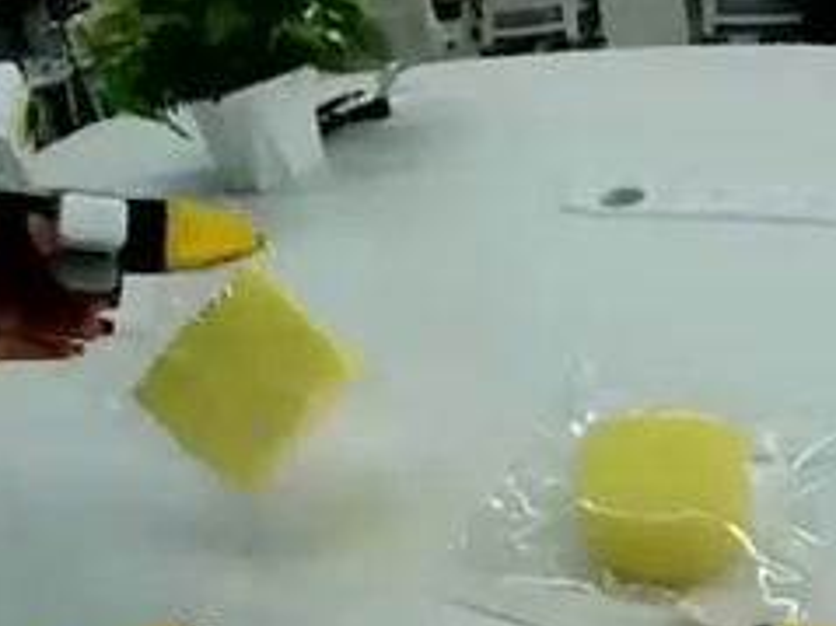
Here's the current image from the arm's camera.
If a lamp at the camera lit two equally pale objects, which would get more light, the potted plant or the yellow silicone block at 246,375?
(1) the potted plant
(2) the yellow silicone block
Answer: (2) the yellow silicone block
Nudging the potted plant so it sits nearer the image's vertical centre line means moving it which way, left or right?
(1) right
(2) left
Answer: (1) right
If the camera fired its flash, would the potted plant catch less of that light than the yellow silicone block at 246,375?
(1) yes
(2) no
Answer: (1) yes
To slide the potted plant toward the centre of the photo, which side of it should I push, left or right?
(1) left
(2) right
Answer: (1) left
